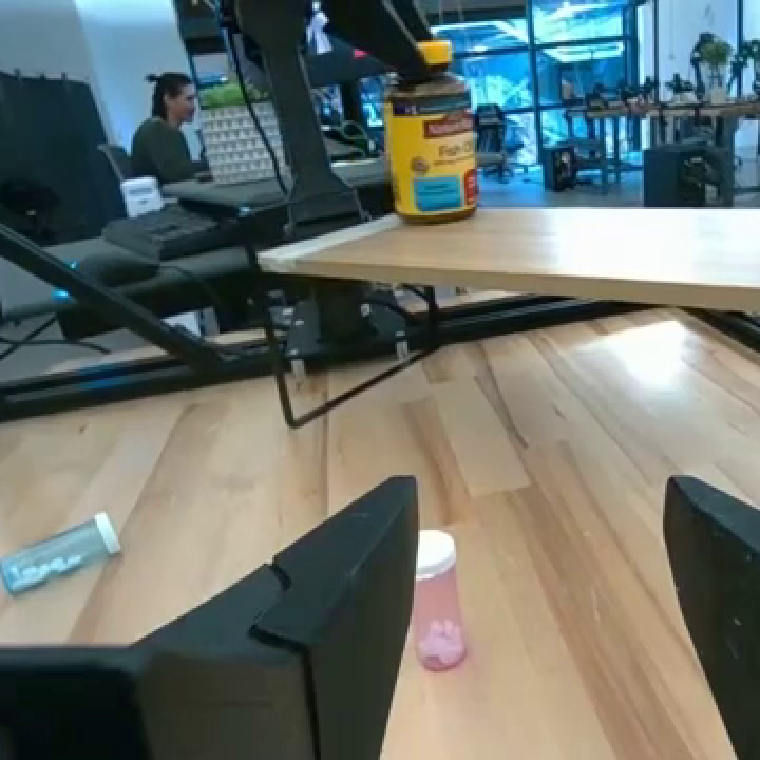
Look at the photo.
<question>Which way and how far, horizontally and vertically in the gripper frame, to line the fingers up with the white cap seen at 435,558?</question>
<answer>left 3.1 cm and down 11.7 cm</answer>
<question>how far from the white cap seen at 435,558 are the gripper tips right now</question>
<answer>19.3 cm</answer>
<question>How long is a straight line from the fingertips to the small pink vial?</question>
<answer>22.5 cm</answer>
